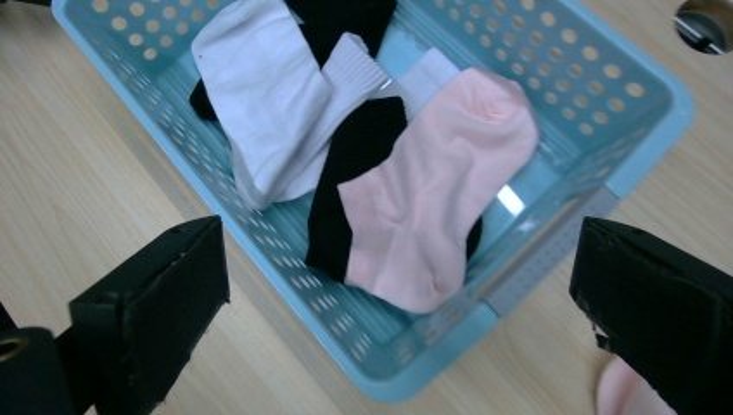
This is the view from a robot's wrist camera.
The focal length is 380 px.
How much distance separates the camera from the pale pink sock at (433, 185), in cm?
About 23.7cm
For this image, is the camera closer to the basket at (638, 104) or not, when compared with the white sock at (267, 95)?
Yes
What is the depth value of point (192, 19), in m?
About 0.278m
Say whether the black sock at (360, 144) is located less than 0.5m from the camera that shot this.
Yes
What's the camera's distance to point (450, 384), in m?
About 0.237m
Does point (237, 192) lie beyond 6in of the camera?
Yes
